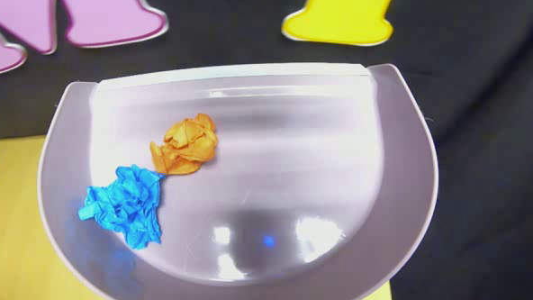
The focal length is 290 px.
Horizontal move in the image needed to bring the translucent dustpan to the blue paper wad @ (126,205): left.
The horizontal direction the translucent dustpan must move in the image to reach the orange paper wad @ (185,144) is left.
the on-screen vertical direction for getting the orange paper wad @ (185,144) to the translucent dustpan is down
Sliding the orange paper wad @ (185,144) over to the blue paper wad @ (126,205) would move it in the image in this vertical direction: down.
